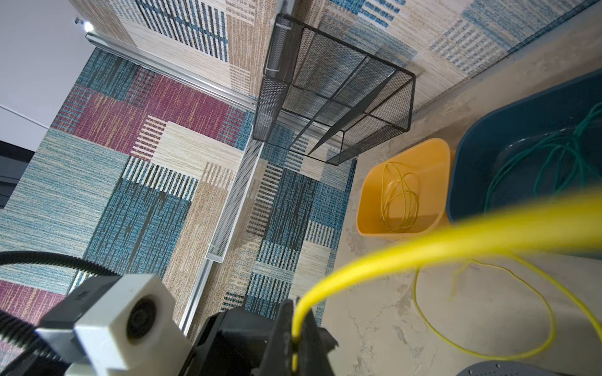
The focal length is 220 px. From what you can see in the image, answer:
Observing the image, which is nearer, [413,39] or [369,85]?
[413,39]

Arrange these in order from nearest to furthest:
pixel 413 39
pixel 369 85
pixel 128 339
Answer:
1. pixel 128 339
2. pixel 413 39
3. pixel 369 85

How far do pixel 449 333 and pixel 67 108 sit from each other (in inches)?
41.48

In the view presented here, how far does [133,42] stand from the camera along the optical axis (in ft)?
2.13

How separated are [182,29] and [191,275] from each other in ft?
2.12

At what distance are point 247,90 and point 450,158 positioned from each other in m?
0.62

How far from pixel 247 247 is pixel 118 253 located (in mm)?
370

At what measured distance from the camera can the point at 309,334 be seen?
0.235 feet

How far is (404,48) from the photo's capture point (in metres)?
0.45

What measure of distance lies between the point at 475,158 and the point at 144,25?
80.0 cm

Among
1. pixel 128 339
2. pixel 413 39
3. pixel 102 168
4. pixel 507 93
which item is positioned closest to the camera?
pixel 128 339

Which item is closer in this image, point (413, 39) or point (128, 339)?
point (128, 339)

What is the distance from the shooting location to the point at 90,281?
113 mm

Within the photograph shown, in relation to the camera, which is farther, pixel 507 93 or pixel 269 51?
pixel 269 51

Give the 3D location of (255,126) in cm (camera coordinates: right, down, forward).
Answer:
(-12.3, -15.5, 58.3)

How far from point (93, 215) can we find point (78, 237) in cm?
6.6

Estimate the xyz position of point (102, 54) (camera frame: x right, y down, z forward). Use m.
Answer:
(-0.633, -0.399, 0.679)

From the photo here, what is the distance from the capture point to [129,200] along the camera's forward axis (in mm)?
650

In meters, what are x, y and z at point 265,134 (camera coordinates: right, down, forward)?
(-0.102, -0.145, 0.628)

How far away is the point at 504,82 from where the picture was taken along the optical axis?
368mm

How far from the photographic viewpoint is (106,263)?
613 mm

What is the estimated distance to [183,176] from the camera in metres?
0.70

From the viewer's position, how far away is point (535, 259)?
264 mm
